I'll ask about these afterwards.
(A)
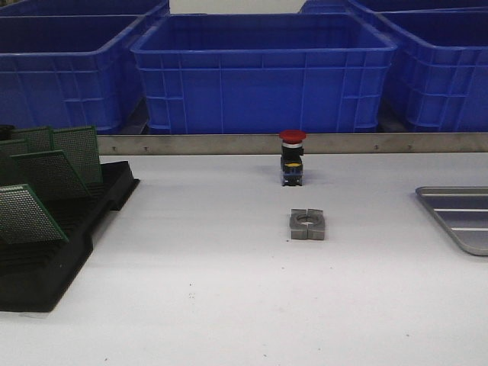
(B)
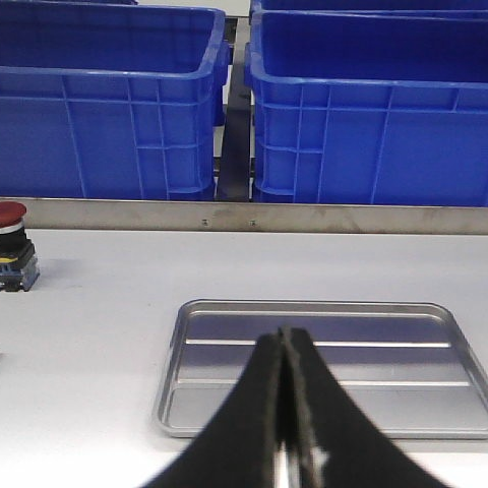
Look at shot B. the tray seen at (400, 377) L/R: right
